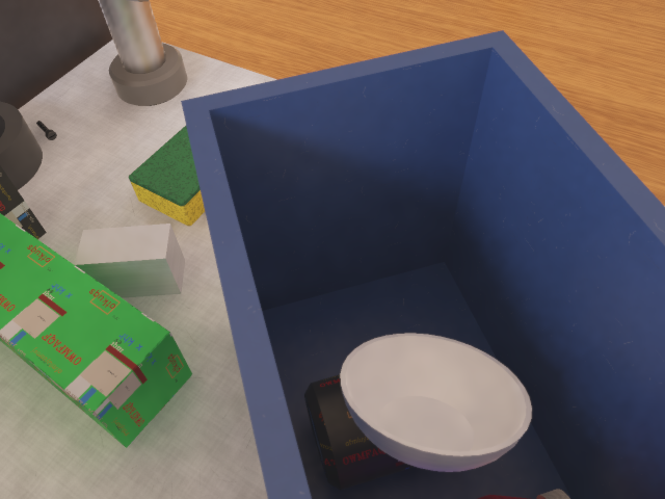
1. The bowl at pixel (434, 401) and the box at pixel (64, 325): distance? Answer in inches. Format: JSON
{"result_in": 10.5}
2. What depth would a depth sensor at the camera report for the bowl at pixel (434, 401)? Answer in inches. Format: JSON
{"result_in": 13.8}
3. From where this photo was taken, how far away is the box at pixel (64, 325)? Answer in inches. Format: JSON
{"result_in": 15.6}
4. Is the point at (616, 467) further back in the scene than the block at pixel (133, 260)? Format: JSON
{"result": false}
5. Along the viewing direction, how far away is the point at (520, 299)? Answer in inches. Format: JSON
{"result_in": 15.1}
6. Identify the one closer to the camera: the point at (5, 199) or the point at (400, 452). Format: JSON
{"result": "point at (400, 452)"}
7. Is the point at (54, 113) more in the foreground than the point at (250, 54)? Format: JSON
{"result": true}
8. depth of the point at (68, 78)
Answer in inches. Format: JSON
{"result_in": 27.7}
